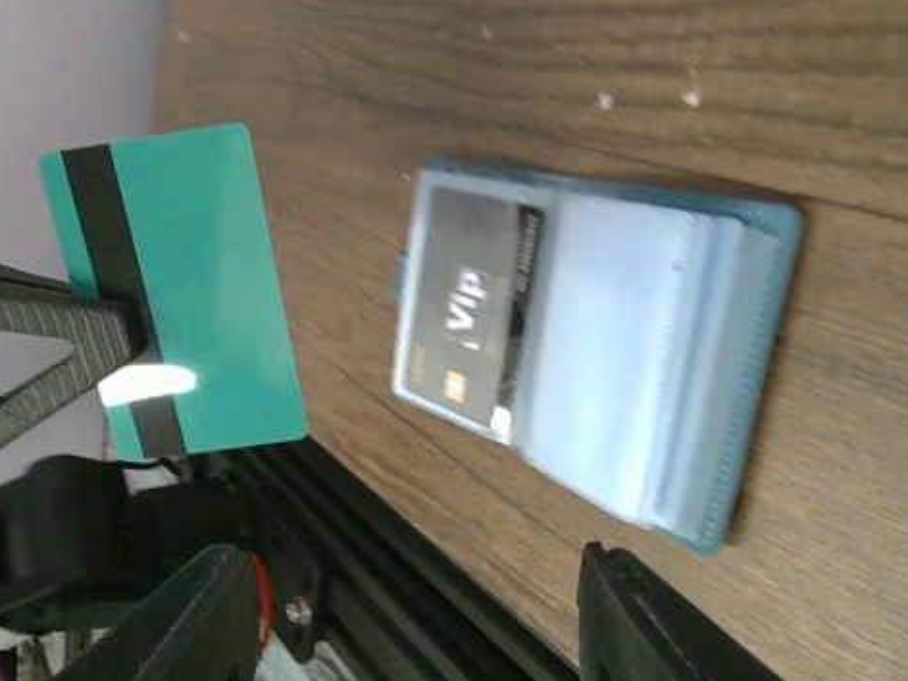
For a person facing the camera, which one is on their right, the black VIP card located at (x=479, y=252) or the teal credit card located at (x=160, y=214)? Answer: the teal credit card
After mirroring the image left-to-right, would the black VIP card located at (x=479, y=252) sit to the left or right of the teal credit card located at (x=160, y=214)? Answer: left
